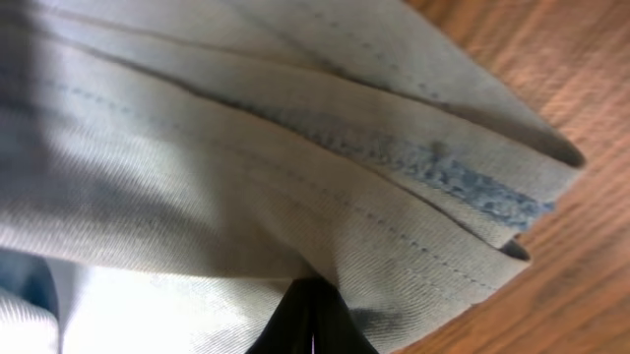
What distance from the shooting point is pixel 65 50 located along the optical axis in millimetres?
64

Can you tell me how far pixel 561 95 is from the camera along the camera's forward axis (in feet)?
0.198

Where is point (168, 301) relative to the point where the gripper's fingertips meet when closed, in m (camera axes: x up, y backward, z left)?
(-0.004, -0.002, 0.044)

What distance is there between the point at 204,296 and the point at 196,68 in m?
0.064

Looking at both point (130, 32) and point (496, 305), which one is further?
point (496, 305)

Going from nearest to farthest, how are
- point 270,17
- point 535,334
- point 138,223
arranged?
point 270,17 < point 138,223 < point 535,334

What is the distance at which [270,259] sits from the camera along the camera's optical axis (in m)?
0.084

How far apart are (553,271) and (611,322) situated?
2.9 centimetres

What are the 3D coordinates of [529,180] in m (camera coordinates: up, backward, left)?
(-0.001, -0.066, -0.046)

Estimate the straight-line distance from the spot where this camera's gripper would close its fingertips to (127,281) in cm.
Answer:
5.6

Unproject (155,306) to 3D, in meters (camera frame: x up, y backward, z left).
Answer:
(-0.041, -0.099, 0.049)

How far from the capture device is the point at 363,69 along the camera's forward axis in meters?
0.062

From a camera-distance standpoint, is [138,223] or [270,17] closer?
[270,17]

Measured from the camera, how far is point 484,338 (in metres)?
0.103

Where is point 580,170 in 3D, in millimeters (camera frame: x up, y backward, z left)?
(1, -68, -57)

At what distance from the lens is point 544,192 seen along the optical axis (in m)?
0.068

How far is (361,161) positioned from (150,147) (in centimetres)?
4.7

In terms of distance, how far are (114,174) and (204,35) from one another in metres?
0.039

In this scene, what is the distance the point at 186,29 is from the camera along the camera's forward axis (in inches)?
2.39

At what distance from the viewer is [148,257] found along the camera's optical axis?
8.2cm

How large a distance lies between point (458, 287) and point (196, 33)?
81mm

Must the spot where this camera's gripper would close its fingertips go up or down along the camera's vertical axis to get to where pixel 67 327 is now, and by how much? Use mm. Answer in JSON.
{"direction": "down", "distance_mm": 18}

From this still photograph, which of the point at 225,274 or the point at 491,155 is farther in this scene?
the point at 225,274

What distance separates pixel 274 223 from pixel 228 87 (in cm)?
3.4

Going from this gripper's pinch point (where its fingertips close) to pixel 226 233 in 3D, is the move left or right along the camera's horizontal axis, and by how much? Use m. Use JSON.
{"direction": "left", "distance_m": 0.022}

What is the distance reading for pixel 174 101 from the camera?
0.217 feet

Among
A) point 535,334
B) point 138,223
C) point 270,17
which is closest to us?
point 270,17
